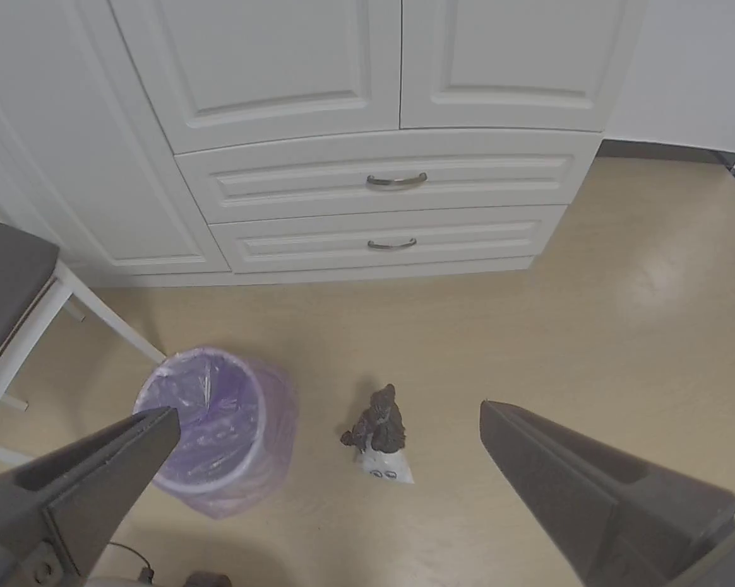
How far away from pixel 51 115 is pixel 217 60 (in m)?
0.350

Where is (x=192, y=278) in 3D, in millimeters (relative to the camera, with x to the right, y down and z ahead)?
(-476, -32, 813)

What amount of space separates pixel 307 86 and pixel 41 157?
0.572 meters

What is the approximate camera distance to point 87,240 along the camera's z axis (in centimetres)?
64.1

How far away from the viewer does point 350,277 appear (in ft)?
2.779

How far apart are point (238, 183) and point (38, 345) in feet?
2.958

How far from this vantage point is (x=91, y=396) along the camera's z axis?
26.35 inches

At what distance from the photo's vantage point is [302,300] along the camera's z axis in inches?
33.24

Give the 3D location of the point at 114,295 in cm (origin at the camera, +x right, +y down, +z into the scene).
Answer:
(-78.6, 2.9, 84.3)

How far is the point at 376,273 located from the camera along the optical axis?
838 millimetres

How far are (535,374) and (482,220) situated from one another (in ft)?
1.239

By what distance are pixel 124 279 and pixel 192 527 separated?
68.8 cm

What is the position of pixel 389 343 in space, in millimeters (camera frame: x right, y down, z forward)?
(54, 120, 784)

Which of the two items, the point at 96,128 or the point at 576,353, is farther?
the point at 576,353

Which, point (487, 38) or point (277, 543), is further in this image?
point (277, 543)

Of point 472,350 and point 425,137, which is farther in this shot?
point 472,350

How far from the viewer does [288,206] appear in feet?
2.028

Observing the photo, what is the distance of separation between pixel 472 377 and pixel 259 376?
477mm

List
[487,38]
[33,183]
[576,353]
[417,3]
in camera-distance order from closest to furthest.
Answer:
1. [417,3]
2. [487,38]
3. [33,183]
4. [576,353]

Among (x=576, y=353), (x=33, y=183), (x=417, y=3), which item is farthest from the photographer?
(x=576, y=353)

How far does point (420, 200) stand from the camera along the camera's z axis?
632mm

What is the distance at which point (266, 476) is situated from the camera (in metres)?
0.450

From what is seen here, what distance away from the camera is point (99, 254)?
69.0 cm
